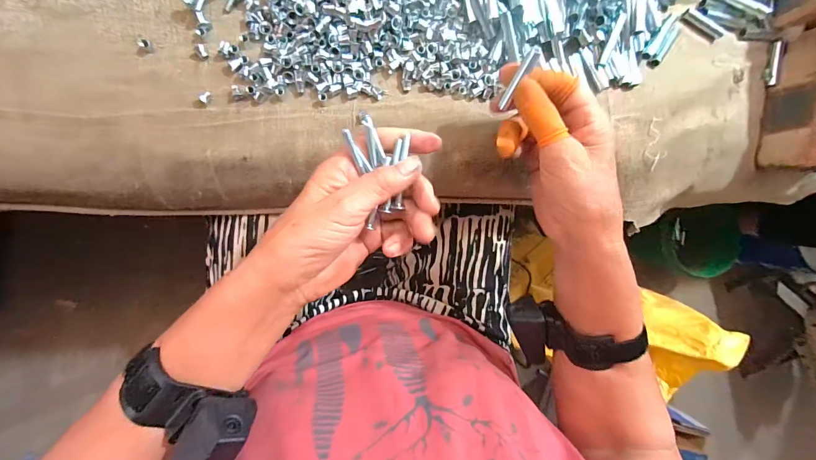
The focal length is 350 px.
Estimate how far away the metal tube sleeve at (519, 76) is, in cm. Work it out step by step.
Opposite edges: (539, 46), (498, 110)
Real size ≈ 5.6 cm
Size in pixels = √((539 − 498)² + (110 − 46)²) = 76 px
Depth = focal length × real size / size in pixels = 350 × 5.6 / 76 = 25.8 cm
